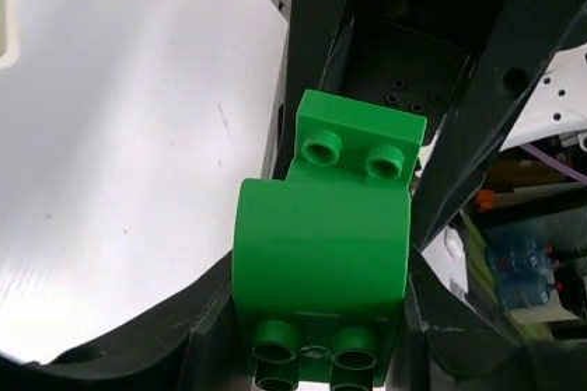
How far are you from the green lego seen at <321, 252>? Measure from the fingertips.
=> 4 cm
